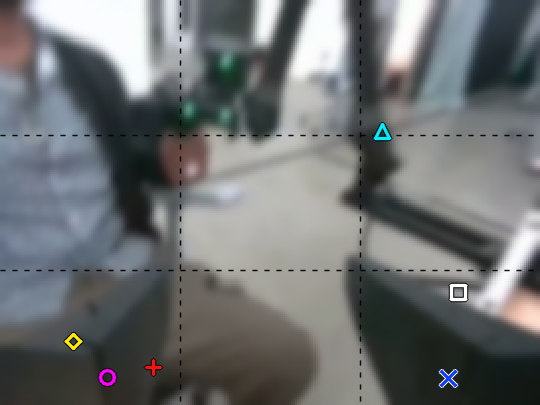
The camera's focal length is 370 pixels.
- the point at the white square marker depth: 514 mm
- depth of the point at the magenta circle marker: 58 mm
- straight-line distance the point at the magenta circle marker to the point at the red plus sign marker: 28 mm
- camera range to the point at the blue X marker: 69 mm
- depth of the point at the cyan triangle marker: 615 mm
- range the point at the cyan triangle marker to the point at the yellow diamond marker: 614 mm
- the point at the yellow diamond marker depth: 55 mm
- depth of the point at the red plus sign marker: 85 mm
